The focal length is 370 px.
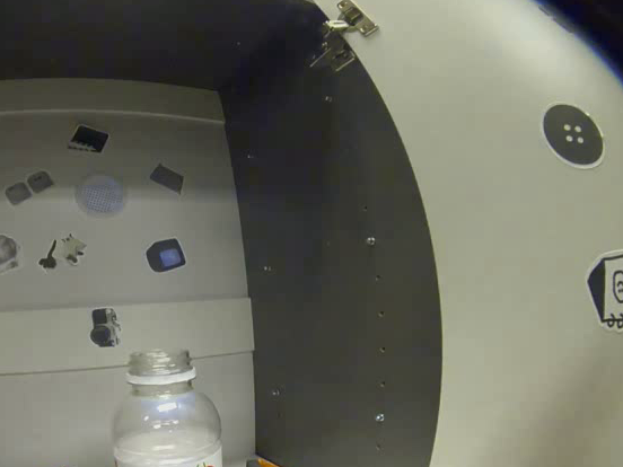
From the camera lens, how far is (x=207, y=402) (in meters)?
0.18

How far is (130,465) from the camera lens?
0.14 meters

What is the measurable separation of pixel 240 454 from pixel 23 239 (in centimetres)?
39.7

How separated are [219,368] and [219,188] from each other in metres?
0.26

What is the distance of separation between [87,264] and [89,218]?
2.48 inches

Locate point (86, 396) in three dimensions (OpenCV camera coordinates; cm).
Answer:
(-22.1, 18.7, 28.3)

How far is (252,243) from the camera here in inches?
16.90

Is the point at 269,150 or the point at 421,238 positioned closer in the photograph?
the point at 421,238

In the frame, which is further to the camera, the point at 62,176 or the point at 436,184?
the point at 62,176

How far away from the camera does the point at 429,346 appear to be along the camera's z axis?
0.24 meters

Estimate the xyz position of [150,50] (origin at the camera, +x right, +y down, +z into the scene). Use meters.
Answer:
(-0.174, -0.292, 0.402)

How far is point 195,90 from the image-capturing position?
510mm

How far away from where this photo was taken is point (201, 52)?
1.425 ft

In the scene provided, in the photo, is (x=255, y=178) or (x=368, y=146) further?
(x=255, y=178)

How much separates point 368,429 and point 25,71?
1.967ft

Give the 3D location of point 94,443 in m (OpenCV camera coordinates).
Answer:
(-0.213, 0.250, 0.271)

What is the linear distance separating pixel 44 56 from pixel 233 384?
0.54 m

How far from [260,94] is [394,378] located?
38.1 cm

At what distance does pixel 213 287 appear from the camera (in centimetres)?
42.3

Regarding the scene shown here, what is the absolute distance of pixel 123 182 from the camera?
0.40 metres

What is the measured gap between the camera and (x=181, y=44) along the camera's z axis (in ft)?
1.34
